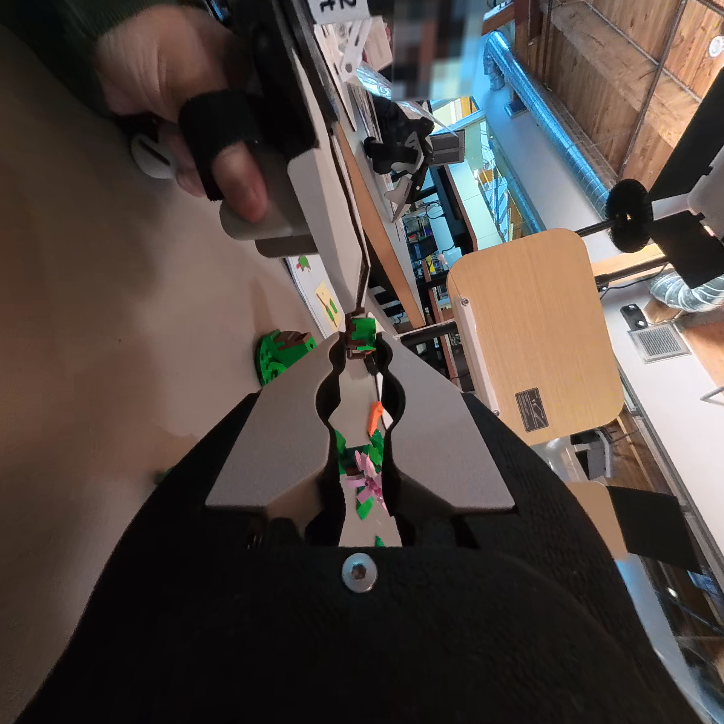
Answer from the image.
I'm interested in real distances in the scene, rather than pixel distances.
* **point-to-point distance pixel <364, 226>–pixel <710, 416>:** 424.2 cm
* **pixel <710, 416> behind pixel <63, 269> (depth):** 282.1 cm
* **pixel <364, 226> observed depth:** 49.3 cm
* **range to pixel <94, 115>:** 15.5 cm
* **pixel <140, 36> or pixel <569, 419> in front:** pixel <140, 36>
